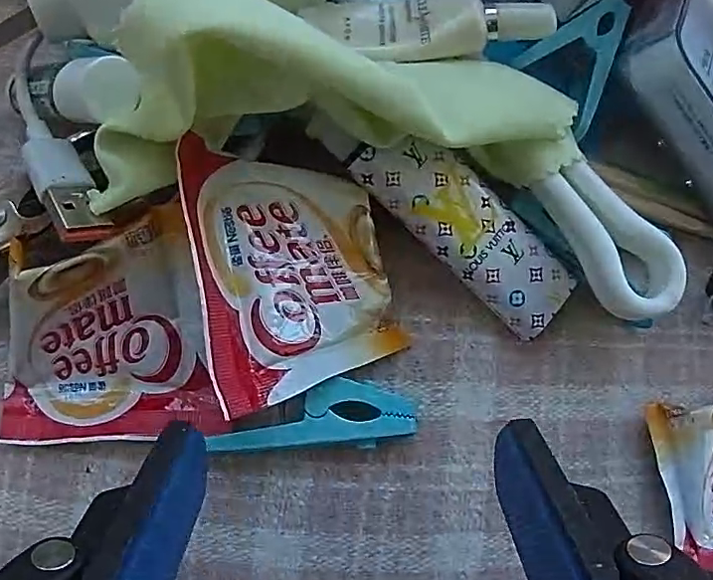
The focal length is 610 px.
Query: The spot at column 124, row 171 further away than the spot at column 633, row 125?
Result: no
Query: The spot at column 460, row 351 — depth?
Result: 14.1 cm
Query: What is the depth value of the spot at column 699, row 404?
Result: 14.1 cm
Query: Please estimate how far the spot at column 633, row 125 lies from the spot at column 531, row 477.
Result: 11.6 cm
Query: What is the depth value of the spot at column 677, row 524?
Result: 13.0 cm
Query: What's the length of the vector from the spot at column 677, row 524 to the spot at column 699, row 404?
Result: 3.2 cm
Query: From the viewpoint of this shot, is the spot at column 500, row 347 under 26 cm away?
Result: yes
